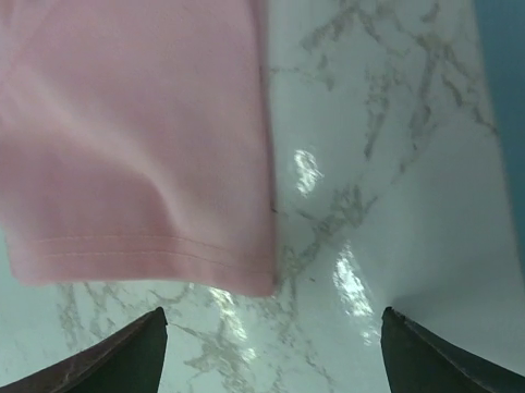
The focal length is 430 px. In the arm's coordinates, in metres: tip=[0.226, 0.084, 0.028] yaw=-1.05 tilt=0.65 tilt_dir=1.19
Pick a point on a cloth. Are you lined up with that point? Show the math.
Cloth: pixel (105, 123)
Where the gripper would land if lowered straight down: (294, 299)
Error right in the image ≈ -0.081 m
Error up in the image ≈ 0.064 m
Image right, in the arm's axes = (cos(yaw), sin(yaw)) = (cos(-1.05), sin(-1.05)) = (0.498, -0.867)
Image up, in the arm's axes = (-sin(yaw), cos(yaw)) = (0.867, 0.498)
Move = error right × image right + error up × image up = -0.081 × (0.498, -0.867) + 0.064 × (0.867, 0.498) = (0.015, 0.102) m
Target = tip + move = (0.226, 0.084) + (0.015, 0.102) = (0.241, 0.186) m
Distance to move = √(0.015² + 0.102²) = 0.103 m
Lined up (within 0.02 m)? 0.103 ≥ 0.02, so no
